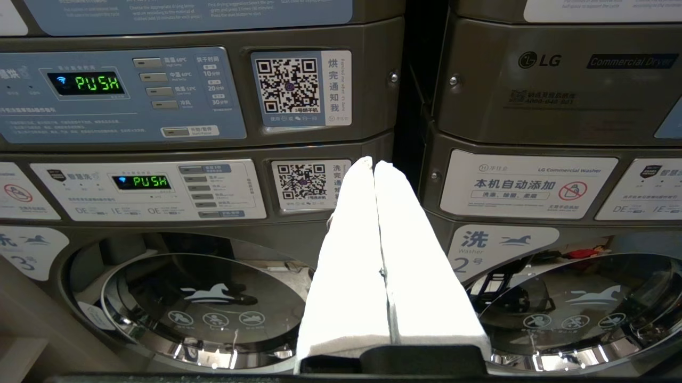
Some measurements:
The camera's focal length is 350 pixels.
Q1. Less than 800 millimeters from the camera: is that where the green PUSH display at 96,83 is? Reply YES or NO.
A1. YES

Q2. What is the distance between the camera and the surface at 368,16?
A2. approx. 329 millimeters

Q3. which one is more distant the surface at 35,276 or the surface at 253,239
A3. the surface at 35,276

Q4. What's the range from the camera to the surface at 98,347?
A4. approx. 917 millimeters

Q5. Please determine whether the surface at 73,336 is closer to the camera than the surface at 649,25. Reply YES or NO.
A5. NO

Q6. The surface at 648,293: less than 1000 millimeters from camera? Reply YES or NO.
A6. YES

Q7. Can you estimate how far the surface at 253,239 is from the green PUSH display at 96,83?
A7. approx. 285 millimeters

